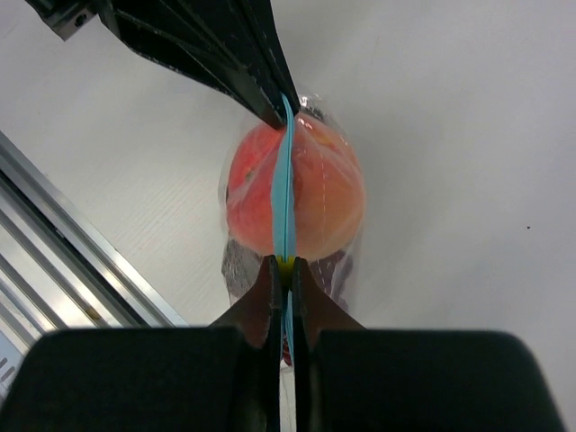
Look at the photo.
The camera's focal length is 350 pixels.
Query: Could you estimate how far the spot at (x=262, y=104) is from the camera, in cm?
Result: Roughly 15.7 cm
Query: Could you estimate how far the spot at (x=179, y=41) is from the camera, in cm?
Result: Roughly 14.1 cm
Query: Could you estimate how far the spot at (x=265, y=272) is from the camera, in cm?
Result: Roughly 12.5 cm
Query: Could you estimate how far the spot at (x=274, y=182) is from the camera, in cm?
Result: Roughly 15.9 cm
